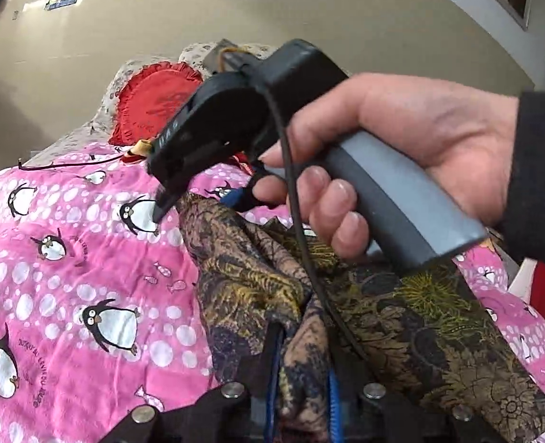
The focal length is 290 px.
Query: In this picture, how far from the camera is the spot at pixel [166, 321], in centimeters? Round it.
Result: Approximately 23 cm.
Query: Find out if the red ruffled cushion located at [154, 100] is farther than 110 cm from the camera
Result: No.
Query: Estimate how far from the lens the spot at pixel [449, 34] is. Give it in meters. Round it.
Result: 1.19 m from the camera.
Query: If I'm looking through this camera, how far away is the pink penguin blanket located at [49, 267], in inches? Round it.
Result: 8 in, roughly.
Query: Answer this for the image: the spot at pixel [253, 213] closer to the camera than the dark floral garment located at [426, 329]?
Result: No.
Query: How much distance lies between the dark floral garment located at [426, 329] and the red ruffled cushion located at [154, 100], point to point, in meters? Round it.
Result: My estimate is 0.85 m.
